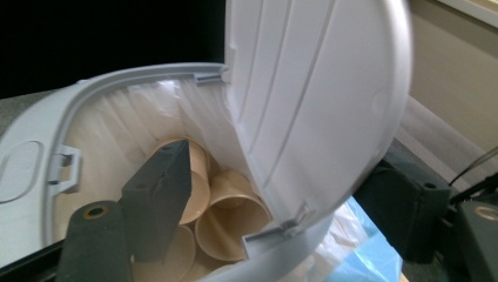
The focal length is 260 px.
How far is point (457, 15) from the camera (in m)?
1.123
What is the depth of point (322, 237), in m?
0.140
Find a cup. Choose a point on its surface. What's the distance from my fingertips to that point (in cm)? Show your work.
Where the fingertips would meet: pixel (268, 155), depth: about 11.2 cm
Cup: pixel (235, 216), depth: about 29.9 cm
Ahead = object depth - fingertip depth = 29.9 - 11.2 = 18.7 cm
Right of the fingertips: about -2.4 cm
Down from the fingertips: about 8.2 cm
Total distance = sqrt(ahead^2 + right^2 + down^2) = sqrt(18.7^2 + (-2.4)^2 + 8.2^2) = 20.6 cm
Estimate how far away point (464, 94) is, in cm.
119.4
